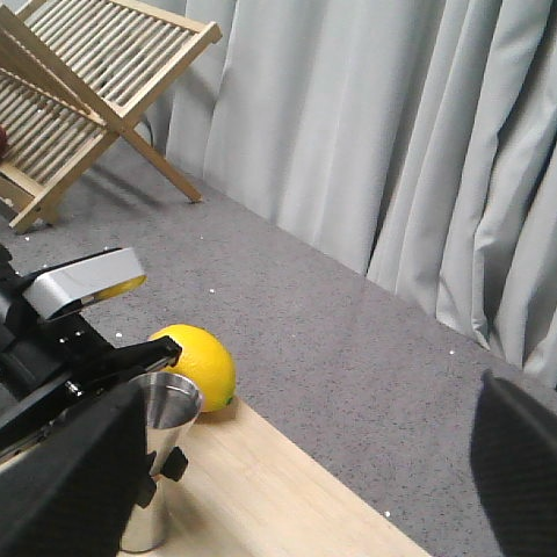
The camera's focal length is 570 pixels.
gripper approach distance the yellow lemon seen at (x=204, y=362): 0.31m
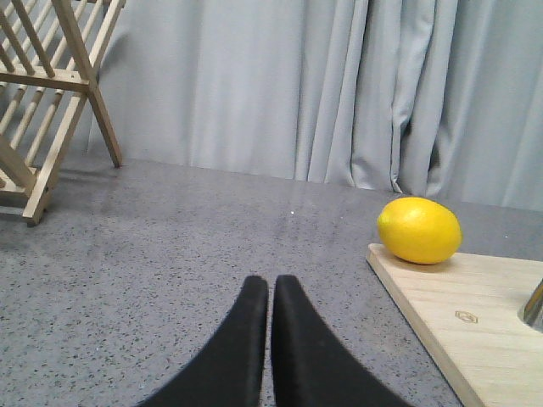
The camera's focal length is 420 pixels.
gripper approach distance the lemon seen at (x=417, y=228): 0.25m
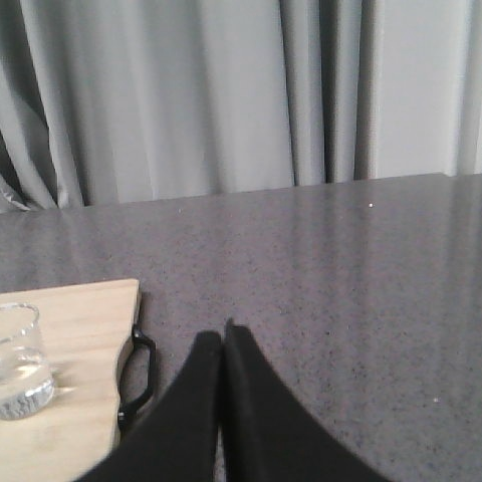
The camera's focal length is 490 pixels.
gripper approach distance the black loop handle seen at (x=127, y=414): 0.17m
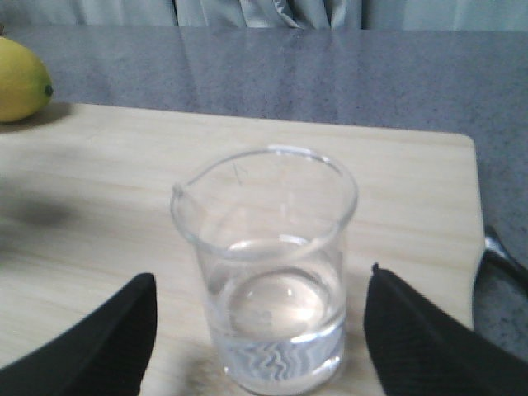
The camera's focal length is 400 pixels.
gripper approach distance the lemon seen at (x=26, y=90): 0.20m
